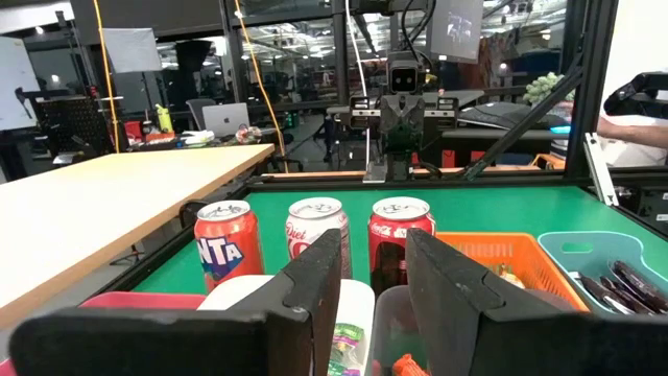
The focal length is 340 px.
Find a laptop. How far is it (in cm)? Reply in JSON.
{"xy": [225, 116], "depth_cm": 238.2}
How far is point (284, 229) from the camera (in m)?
0.599
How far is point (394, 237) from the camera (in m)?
0.303
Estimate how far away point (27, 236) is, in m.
0.597
